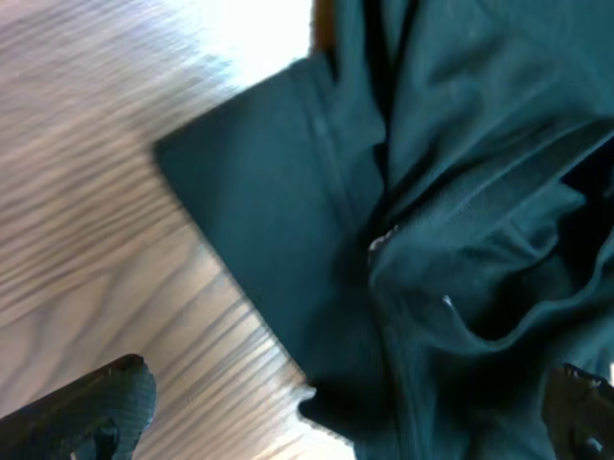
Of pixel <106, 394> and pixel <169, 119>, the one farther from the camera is pixel <169, 119>.
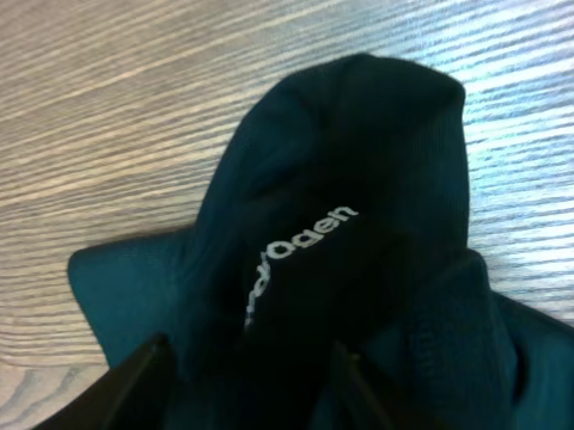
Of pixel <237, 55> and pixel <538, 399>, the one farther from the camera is pixel <237, 55>.
